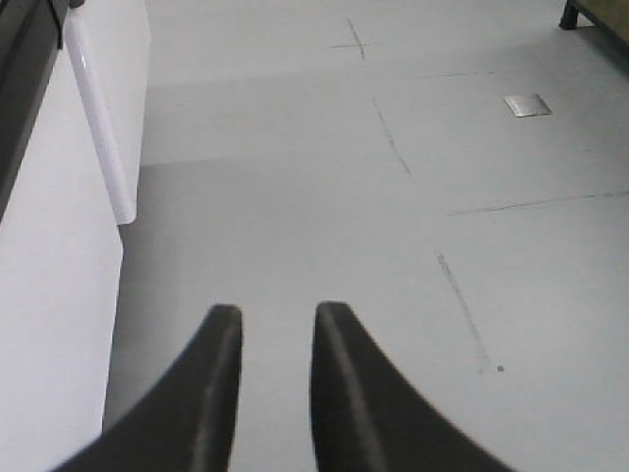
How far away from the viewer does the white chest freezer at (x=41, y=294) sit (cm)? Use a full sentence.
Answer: The white chest freezer at (x=41, y=294) lies at roughly 64.9 centimeters from the camera.
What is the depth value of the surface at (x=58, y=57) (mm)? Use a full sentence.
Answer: The z-distance from the camera to the surface at (x=58, y=57) is 783 millimeters.
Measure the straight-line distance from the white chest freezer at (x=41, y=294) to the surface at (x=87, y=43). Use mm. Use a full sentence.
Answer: The Euclidean distance from the white chest freezer at (x=41, y=294) to the surface at (x=87, y=43) measures 418 millimeters.
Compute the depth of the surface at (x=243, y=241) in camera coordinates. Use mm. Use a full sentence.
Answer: Along the camera's viewing axis, the surface at (x=243, y=241) is 1572 millimeters out.
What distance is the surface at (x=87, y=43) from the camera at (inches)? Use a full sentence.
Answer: The range from the camera to the surface at (x=87, y=43) is 35.1 inches.
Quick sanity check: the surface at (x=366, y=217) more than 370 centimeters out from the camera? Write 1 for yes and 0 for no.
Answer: 0
